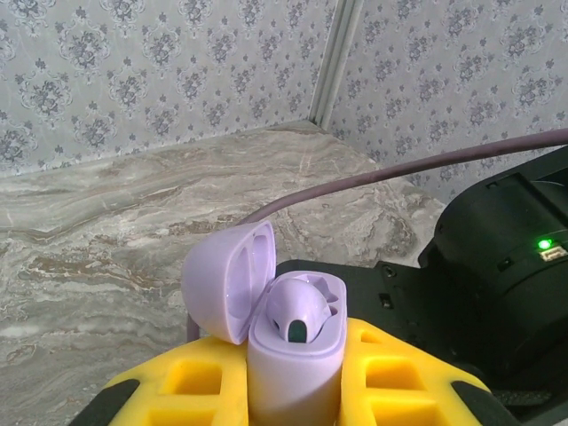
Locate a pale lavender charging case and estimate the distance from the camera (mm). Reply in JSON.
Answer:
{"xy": [293, 359], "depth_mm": 63}

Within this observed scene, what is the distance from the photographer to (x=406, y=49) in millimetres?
726

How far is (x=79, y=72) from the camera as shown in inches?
19.75

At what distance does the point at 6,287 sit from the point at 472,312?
1.412ft

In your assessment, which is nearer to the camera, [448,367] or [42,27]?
[448,367]

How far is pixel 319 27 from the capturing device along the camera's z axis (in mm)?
777

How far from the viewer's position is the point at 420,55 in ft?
2.332

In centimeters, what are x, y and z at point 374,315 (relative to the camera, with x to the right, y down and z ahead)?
(3.5, 4.1, 14.0)

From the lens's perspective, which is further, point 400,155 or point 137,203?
point 400,155

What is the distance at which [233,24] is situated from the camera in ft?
2.068

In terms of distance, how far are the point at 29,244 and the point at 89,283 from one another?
97mm

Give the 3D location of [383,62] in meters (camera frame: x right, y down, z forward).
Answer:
(0.213, -0.336, 0.772)

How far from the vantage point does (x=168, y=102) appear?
0.625 metres

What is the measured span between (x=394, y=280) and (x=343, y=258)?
1.121ft

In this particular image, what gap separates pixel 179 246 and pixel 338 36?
2.080 feet

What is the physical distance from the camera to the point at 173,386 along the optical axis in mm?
64

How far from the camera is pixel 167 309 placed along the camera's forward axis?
1.241 ft

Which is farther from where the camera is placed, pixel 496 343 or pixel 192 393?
pixel 496 343

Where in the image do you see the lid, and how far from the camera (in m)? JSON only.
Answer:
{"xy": [222, 279], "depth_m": 0.066}
